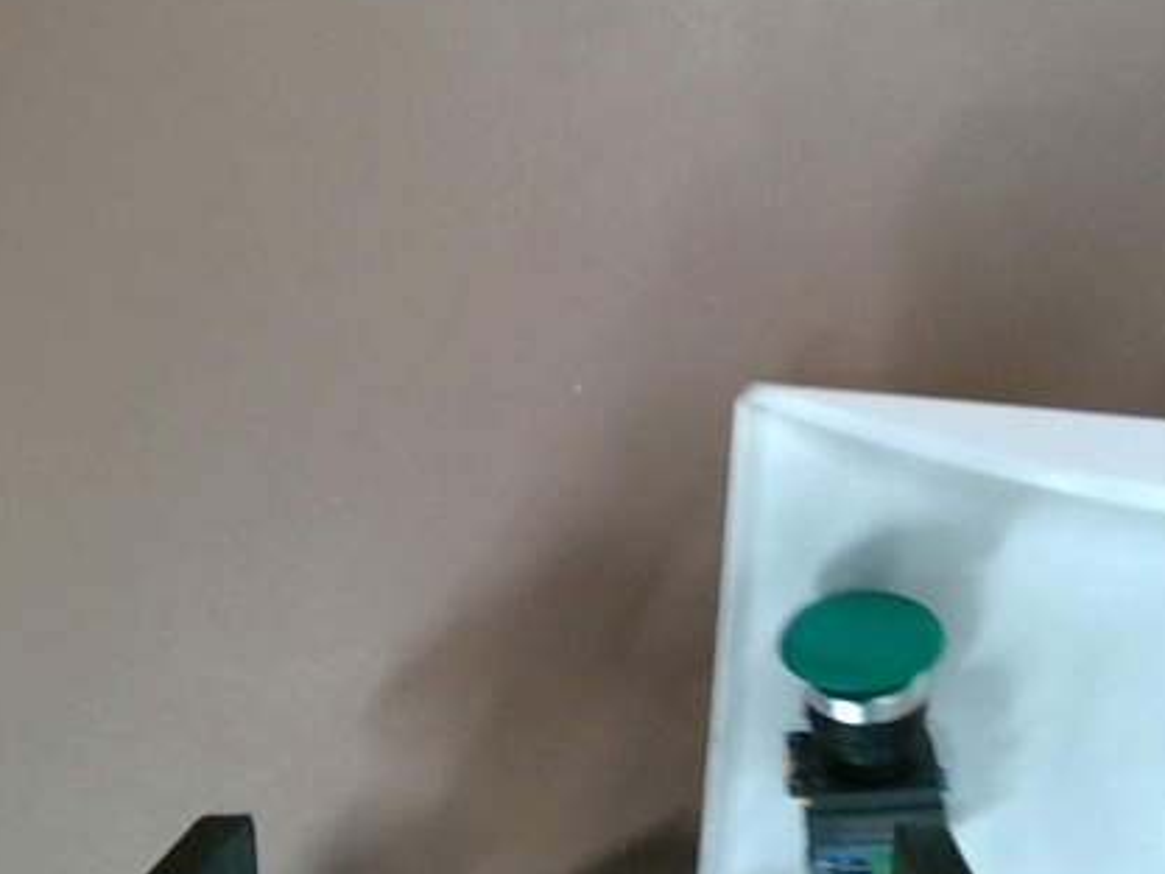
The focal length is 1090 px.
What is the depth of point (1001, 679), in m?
0.28
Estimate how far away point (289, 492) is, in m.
0.37
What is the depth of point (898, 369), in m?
0.33
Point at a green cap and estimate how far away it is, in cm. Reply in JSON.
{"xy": [856, 646], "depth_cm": 26.0}
